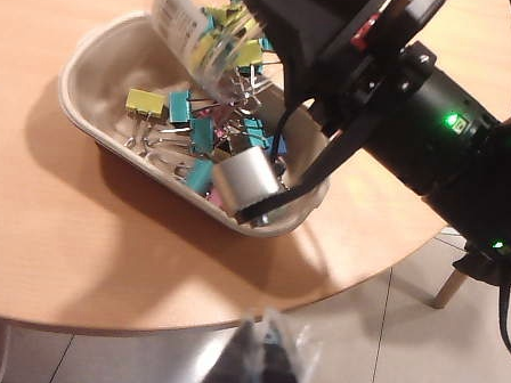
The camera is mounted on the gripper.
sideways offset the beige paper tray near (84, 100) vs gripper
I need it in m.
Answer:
Approximately 0.142 m left.
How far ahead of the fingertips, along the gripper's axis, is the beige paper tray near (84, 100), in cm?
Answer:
The beige paper tray near (84, 100): 25.0 cm.
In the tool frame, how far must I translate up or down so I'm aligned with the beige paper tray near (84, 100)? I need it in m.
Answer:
Move 0.073 m down.
